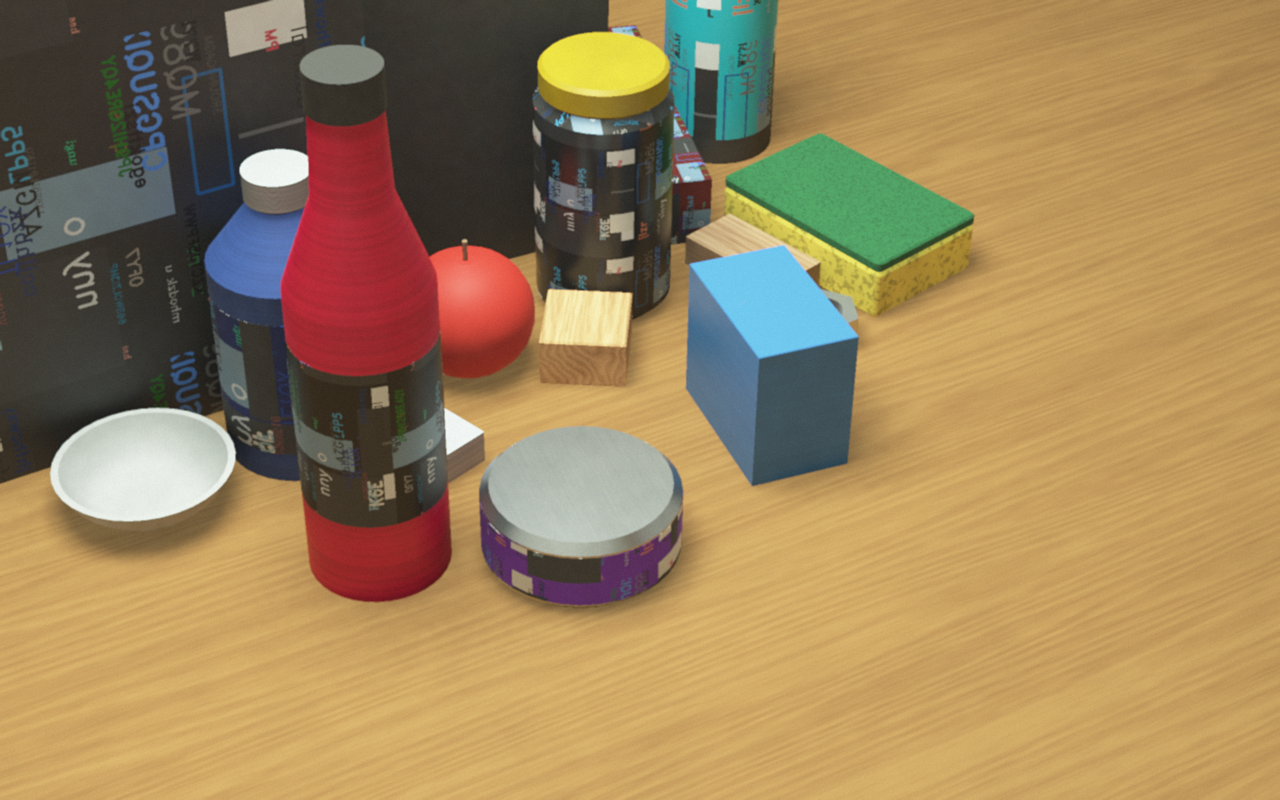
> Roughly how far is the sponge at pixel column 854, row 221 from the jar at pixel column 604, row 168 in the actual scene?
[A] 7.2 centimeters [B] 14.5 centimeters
B
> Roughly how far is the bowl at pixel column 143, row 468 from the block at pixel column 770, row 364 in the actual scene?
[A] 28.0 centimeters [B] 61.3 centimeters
A
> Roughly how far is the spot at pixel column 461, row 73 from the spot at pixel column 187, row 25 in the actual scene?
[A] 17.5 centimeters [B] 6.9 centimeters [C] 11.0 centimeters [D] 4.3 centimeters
A
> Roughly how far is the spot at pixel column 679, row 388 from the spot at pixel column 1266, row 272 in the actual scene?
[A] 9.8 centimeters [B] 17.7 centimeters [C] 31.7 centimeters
C
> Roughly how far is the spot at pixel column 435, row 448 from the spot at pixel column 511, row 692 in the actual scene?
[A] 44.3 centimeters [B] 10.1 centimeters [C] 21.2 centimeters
B
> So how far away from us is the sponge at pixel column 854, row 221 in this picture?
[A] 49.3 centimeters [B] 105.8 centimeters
B
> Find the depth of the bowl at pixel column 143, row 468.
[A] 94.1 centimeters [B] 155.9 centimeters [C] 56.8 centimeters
A
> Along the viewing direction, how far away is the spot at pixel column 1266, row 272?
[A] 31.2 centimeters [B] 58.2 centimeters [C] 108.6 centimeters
C
